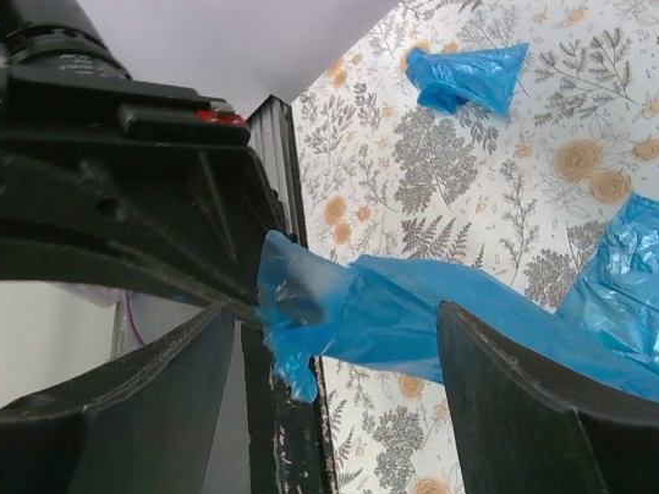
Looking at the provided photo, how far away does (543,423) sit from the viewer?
0.072 meters

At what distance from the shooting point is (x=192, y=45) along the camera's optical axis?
747 millimetres

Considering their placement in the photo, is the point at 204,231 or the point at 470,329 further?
the point at 204,231

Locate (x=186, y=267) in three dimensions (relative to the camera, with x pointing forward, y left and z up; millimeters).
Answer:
(163, 48, -7)

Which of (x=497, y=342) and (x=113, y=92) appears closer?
(x=497, y=342)

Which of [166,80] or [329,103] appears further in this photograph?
[166,80]

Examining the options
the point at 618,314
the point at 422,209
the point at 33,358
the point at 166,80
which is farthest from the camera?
the point at 33,358

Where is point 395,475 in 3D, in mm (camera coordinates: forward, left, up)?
(448, -62, -215)

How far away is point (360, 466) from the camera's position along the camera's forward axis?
0.481 metres

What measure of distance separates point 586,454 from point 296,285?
0.117 m

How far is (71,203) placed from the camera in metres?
0.149

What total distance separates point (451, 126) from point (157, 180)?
0.419 meters

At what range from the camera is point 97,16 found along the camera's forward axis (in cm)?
68.7

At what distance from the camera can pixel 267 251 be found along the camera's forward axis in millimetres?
173

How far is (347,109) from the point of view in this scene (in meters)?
0.681

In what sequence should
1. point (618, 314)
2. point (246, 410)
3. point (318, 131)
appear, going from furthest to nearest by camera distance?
point (318, 131)
point (246, 410)
point (618, 314)

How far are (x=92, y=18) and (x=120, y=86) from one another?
0.638 metres

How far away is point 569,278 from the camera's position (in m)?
0.389

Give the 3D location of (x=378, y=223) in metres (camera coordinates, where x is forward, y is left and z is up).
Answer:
(0.568, -0.058, 0.028)

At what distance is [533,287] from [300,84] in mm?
579

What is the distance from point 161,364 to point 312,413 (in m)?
0.487

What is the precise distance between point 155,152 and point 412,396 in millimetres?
368

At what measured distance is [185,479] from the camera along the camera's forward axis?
104 millimetres
